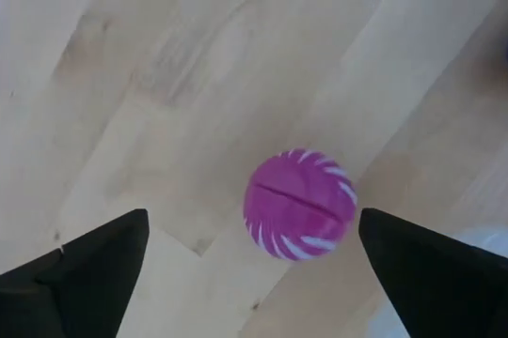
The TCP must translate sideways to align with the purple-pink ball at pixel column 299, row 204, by 2 centimetres to the right.
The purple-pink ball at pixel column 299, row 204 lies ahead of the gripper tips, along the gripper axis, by 2 centimetres.
